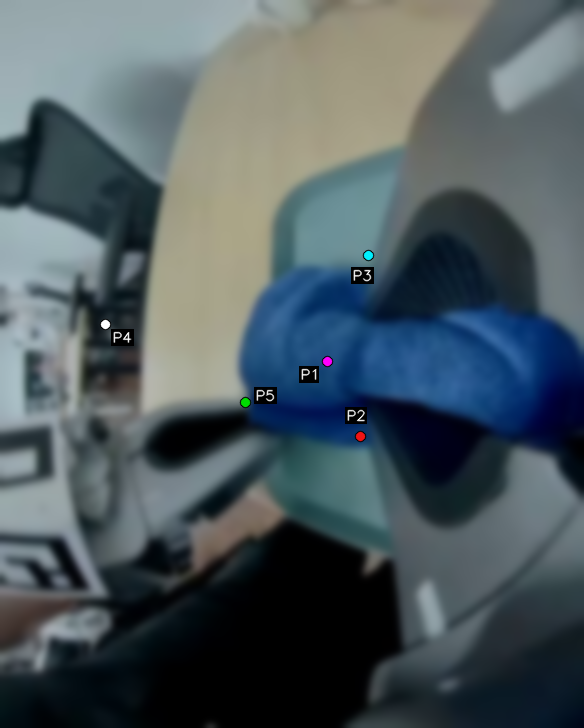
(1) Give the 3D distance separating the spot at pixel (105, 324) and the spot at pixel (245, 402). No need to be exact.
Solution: Somewhere around 3052 mm.
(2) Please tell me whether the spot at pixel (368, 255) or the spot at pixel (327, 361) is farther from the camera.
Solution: I'd go with the spot at pixel (368, 255).
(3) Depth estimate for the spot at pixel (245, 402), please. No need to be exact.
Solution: Estimated at 164 mm.
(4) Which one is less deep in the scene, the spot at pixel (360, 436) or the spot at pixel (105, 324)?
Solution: The spot at pixel (360, 436), I think.
